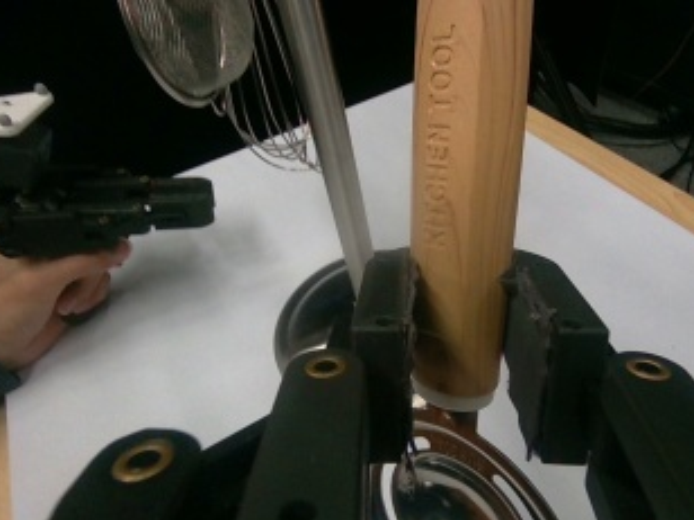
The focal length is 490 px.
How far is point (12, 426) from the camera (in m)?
0.326
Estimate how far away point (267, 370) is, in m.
0.340
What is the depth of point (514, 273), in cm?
9.6
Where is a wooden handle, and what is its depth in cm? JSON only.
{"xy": [474, 32], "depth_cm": 8.4}
